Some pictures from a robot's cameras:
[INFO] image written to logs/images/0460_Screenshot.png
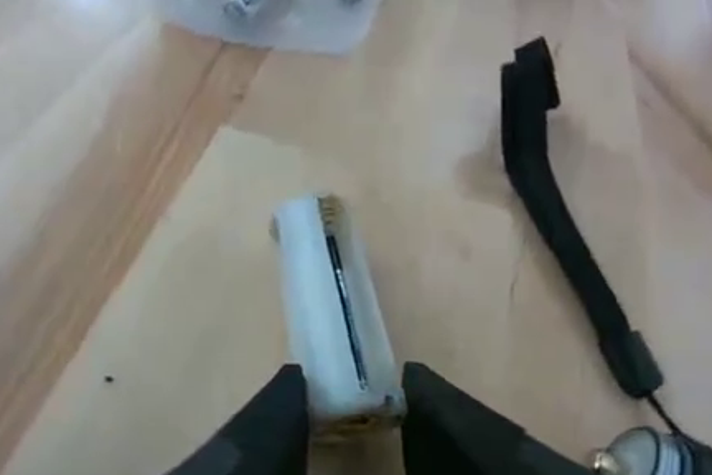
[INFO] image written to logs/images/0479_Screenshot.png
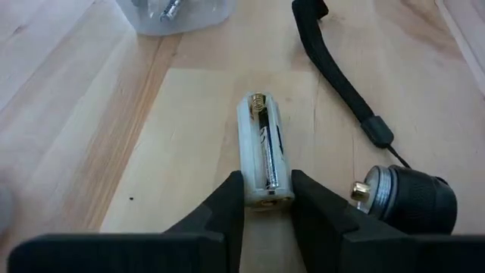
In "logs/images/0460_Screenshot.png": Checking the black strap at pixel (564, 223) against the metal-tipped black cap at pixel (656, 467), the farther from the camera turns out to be the black strap.
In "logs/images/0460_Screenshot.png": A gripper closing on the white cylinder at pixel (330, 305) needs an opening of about 19 mm.
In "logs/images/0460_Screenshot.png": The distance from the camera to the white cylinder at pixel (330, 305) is 107 mm.
